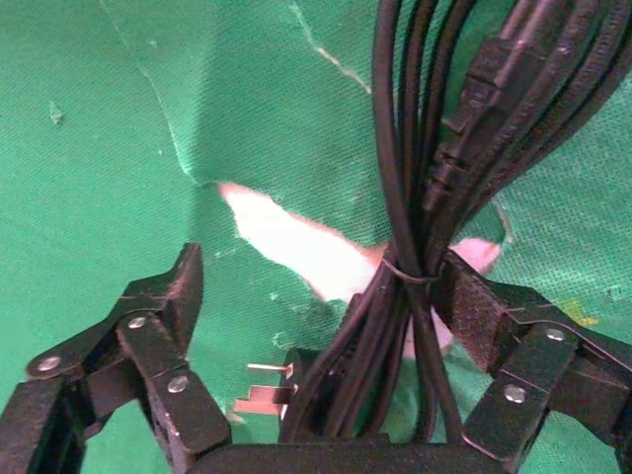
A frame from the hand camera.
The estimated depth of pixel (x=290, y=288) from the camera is 18.5 cm.
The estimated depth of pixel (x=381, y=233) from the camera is 16.2 cm.
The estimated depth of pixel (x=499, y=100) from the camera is 10.6 cm.
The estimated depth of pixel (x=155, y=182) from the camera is 18.1 cm.
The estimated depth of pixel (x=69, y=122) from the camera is 18.0 cm.
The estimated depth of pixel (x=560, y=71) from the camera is 10.1 cm.
